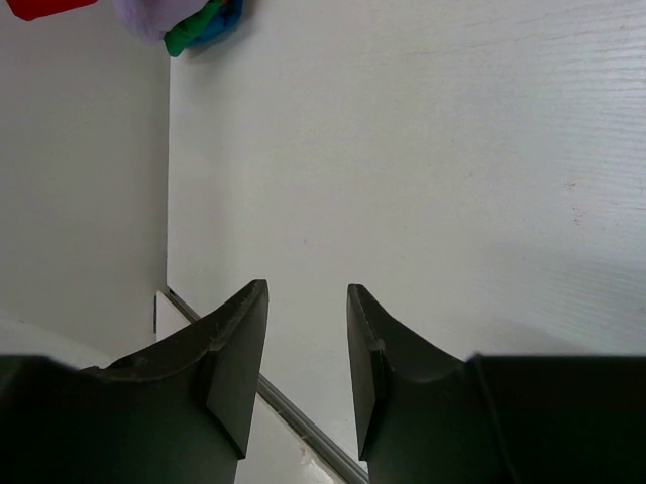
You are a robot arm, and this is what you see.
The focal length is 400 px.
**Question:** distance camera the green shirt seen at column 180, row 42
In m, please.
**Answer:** Depth: 0.574 m.

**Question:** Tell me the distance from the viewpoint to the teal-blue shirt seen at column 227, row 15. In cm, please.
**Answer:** About 50.7 cm from the camera.

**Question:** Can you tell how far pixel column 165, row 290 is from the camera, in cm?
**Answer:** Looks like 86.0 cm.

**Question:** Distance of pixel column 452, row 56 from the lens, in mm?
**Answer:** Approximately 282 mm.

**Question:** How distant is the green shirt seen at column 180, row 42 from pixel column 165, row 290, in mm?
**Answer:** They're about 506 mm apart.

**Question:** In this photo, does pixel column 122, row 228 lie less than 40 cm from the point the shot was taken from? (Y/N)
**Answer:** N

